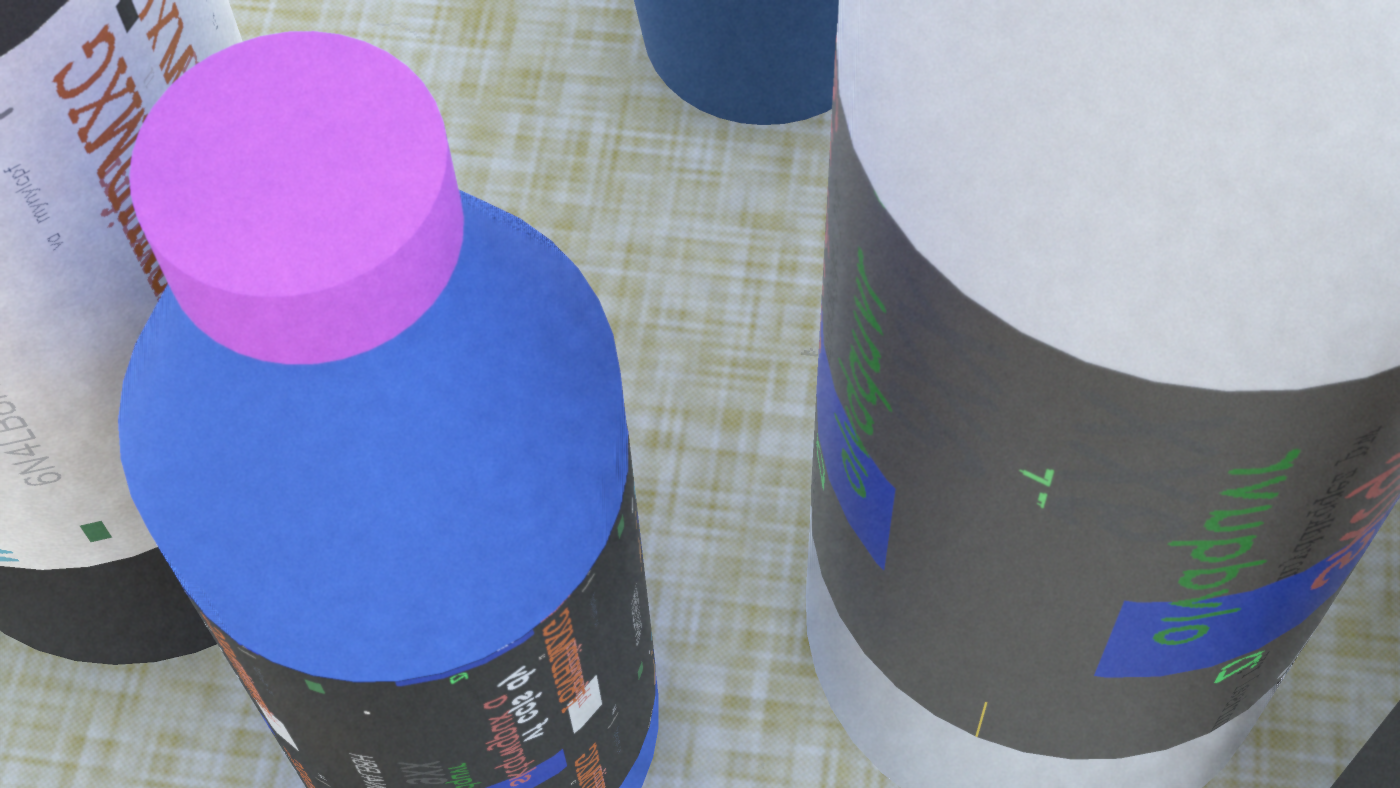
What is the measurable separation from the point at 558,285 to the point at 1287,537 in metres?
0.085

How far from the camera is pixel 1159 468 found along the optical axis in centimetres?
21.6

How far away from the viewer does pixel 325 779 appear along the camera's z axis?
29.3cm

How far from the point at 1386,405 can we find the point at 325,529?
4.24 inches

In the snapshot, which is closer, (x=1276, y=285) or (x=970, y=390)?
(x=1276, y=285)

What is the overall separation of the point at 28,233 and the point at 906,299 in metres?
0.101

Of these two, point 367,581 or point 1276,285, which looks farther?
point 367,581

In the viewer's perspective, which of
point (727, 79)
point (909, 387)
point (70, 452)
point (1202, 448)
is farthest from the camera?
point (727, 79)

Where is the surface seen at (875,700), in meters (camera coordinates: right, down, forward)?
(0.026, 0.045, 0.316)

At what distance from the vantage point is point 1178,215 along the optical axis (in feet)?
0.579

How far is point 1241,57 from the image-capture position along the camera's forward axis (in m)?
0.163

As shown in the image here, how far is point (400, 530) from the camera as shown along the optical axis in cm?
22.6

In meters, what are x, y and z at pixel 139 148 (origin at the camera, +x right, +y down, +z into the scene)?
(-0.053, -0.023, 0.204)

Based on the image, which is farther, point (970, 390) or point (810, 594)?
point (810, 594)

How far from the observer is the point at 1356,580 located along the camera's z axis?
35.2 centimetres

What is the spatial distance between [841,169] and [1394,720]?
0.097m

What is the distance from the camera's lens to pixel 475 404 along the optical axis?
223 mm

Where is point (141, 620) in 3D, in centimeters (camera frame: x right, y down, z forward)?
(-8.7, 3.5, 33.5)

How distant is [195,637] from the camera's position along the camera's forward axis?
346 millimetres

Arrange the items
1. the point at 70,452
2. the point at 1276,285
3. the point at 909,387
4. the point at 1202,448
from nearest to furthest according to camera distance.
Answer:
the point at 1276,285, the point at 1202,448, the point at 909,387, the point at 70,452

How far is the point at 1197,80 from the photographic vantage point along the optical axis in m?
0.165

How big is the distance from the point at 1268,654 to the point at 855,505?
0.187 ft

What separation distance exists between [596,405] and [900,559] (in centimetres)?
5.0
